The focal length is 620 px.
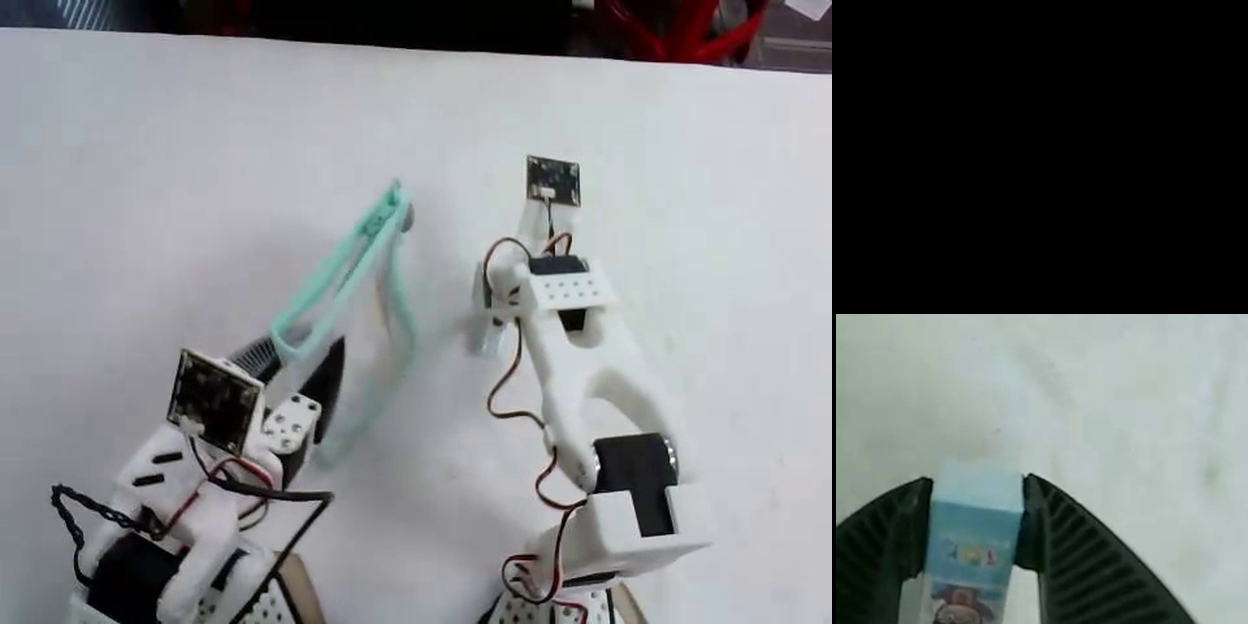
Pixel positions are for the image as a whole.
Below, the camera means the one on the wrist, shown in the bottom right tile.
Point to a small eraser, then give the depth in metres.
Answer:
(971, 551), 0.126 metres

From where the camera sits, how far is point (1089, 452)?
0.512 feet

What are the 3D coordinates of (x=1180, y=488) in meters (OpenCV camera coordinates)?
(0.034, 0.005, 0.157)

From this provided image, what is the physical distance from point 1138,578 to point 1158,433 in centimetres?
5.8

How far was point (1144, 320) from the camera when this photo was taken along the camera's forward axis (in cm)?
15.1

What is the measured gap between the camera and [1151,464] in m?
0.156

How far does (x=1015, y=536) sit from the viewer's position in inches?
4.92

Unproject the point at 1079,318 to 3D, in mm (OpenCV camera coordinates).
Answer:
(9, -37, 151)

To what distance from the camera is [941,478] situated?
0.420 feet

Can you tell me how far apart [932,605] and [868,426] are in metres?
0.052

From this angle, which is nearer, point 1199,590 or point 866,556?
point 866,556

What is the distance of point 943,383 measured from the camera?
155 mm

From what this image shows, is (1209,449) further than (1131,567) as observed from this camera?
Yes

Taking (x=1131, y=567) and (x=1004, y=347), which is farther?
(x=1004, y=347)

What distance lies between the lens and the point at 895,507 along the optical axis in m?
0.122

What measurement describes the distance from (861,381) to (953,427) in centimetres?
2.7

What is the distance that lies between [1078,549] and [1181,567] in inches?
2.22

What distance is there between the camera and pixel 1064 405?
0.507ft
